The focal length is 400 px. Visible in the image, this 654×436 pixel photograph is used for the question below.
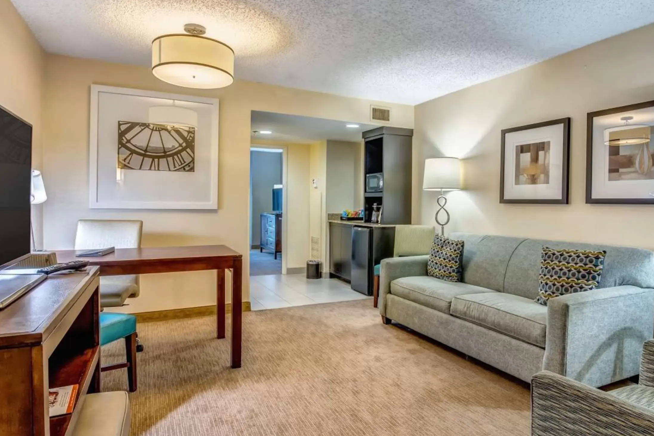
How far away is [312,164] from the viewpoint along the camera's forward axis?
21.7 ft

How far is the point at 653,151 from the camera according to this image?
256cm

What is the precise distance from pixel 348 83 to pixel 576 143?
2243mm

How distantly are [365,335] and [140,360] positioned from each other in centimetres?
173

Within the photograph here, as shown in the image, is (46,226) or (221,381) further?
(46,226)

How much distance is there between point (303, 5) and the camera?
2.51 m

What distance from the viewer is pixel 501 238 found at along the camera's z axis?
138 inches

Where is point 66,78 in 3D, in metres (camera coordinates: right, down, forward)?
(-2.27, -1.23, 3.66)

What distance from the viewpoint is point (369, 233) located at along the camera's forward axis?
4.90 m

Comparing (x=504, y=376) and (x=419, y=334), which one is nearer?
(x=504, y=376)

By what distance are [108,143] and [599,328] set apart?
4068 millimetres

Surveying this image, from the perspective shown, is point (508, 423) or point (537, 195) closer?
point (508, 423)

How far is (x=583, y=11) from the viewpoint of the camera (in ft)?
7.96

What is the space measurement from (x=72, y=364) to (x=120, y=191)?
8.41ft

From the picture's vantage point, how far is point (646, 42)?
260 cm

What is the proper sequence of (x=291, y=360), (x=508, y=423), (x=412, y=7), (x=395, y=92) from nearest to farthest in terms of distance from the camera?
(x=508, y=423), (x=412, y=7), (x=291, y=360), (x=395, y=92)

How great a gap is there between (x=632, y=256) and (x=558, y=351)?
934mm

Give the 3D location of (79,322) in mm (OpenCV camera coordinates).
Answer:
(-1012, 426, 1747)

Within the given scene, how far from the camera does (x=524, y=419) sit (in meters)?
2.11

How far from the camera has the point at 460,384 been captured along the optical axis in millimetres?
2534

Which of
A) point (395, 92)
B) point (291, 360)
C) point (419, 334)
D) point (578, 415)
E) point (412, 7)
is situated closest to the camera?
point (578, 415)

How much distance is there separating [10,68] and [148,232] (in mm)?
1715

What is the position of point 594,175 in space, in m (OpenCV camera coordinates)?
(2.04, -0.32, 2.94)
